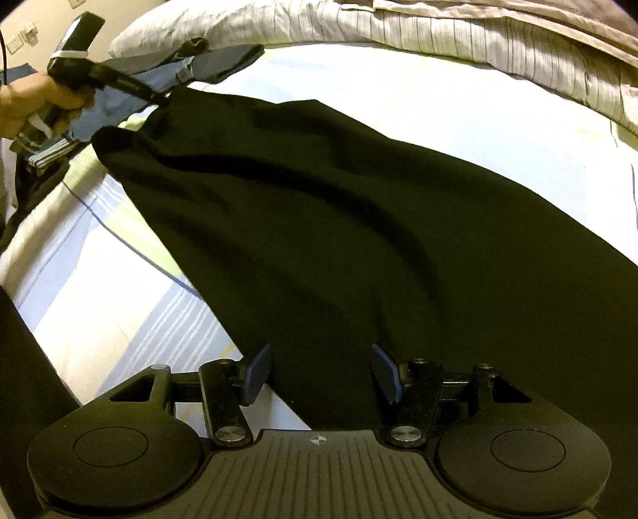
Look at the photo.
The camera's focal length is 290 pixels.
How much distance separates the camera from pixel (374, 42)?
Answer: Estimated at 13.4 in.
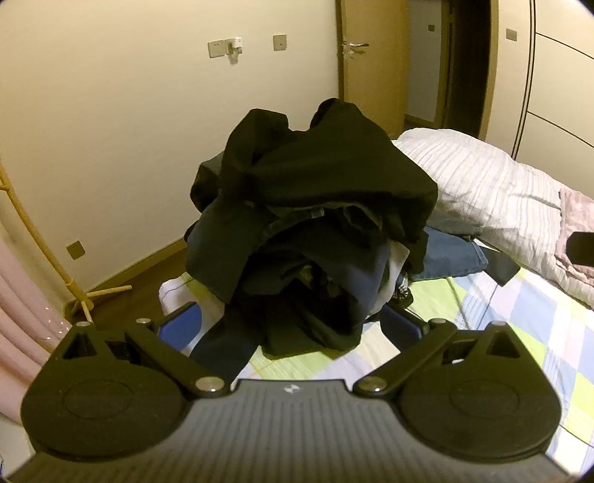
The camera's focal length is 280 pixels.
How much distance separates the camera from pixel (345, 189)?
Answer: Estimated at 11.7 in.
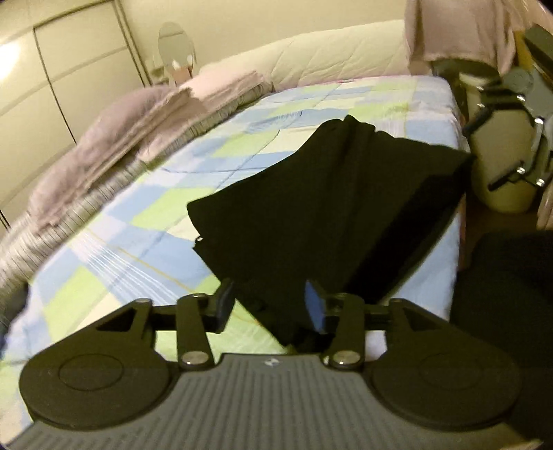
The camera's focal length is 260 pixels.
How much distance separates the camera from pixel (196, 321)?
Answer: Estimated at 3.2 in.
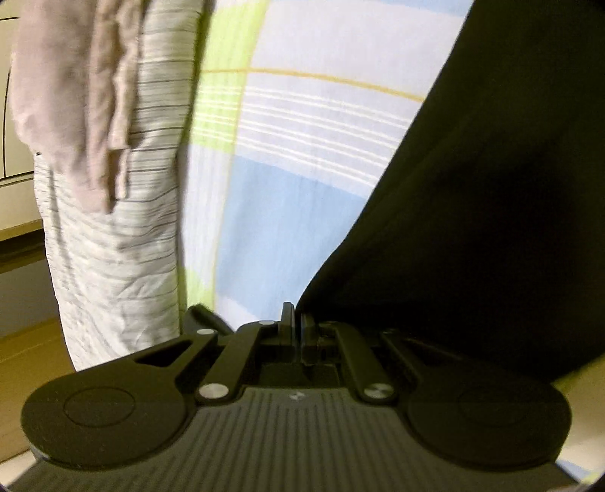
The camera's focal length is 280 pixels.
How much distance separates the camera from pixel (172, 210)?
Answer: Estimated at 10.9 in.
